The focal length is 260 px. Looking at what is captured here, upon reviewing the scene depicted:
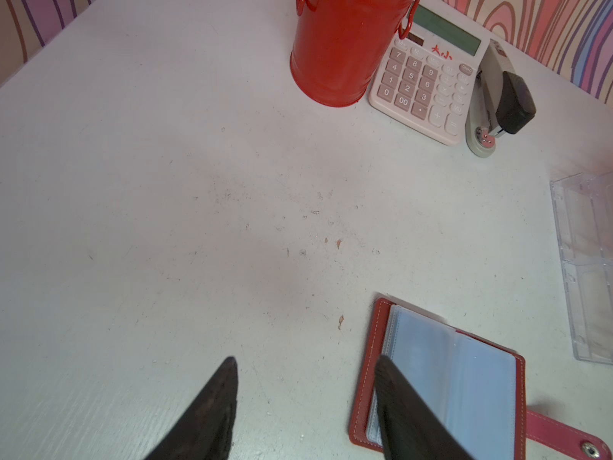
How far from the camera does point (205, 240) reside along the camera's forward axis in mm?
213

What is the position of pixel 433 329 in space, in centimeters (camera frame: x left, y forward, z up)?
(-11.0, 22.5, -8.1)

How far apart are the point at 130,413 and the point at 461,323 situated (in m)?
0.277

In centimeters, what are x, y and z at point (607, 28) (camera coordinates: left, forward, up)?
(-44.5, 37.6, 27.8)

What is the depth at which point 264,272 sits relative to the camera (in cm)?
21.7

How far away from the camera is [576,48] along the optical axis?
1.329ft

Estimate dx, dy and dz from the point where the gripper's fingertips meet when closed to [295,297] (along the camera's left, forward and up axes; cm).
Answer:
(0.9, 12.2, -0.4)

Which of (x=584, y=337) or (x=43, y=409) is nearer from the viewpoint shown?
(x=43, y=409)

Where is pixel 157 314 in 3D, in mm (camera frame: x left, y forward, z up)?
(110, 191, -59)

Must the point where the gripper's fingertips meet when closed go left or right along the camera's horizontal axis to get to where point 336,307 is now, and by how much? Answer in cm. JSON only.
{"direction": "right", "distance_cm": 2.6}

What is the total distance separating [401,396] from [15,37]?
16.48 inches

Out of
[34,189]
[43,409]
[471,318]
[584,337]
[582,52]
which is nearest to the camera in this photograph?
[43,409]

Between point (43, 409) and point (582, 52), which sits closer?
point (43, 409)

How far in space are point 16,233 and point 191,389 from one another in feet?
0.538

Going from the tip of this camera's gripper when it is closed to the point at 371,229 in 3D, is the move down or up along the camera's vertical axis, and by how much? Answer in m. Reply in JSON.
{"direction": "up", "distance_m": 0.049}

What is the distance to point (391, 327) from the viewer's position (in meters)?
0.219

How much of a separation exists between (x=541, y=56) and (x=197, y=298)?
2.027ft

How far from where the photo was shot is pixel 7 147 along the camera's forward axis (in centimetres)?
19.8

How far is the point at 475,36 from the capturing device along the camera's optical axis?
0.309 m

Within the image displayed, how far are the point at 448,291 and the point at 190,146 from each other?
275mm

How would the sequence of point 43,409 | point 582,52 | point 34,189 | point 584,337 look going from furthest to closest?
point 582,52 → point 584,337 → point 34,189 → point 43,409

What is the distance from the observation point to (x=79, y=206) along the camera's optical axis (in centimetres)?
19.8

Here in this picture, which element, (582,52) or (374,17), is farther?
(582,52)

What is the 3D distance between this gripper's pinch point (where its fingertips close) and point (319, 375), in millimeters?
125

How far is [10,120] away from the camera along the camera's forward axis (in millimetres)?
204

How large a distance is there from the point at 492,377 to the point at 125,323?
304mm

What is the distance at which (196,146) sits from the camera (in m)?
0.233
